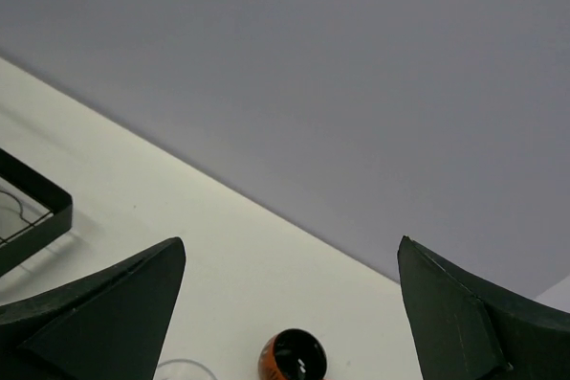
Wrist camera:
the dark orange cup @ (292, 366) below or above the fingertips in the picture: below
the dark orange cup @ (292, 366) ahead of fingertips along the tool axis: 6.6 cm
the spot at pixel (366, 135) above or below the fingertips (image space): above
